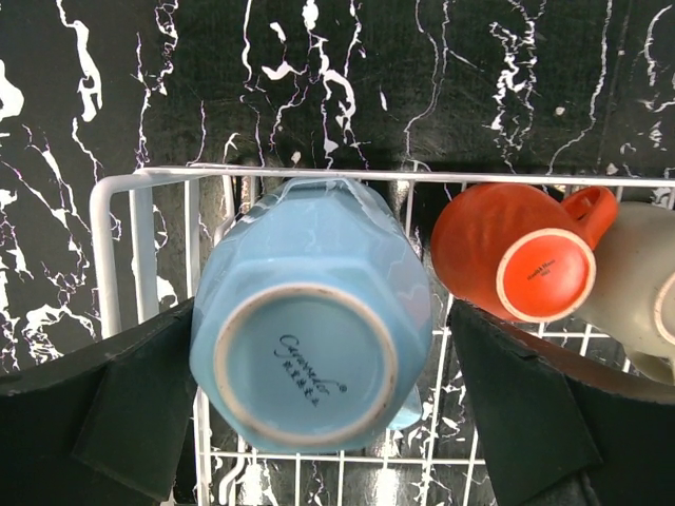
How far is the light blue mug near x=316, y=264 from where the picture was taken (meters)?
0.100 m
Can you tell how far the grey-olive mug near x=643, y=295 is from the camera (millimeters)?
163 mm
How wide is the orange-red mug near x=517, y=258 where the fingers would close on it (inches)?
2.8 in
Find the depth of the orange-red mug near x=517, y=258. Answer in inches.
6.1 in
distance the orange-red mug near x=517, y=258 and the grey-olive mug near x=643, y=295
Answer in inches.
2.3 in
